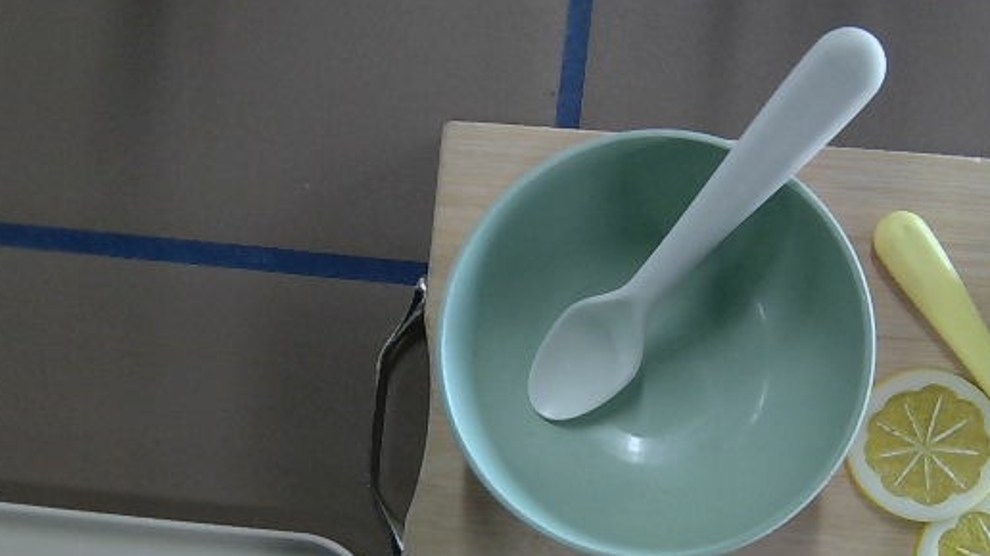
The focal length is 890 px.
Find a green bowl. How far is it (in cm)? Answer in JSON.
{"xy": [735, 420], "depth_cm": 31.5}
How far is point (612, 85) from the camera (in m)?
0.367
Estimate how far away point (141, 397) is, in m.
0.370
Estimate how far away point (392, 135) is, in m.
0.370
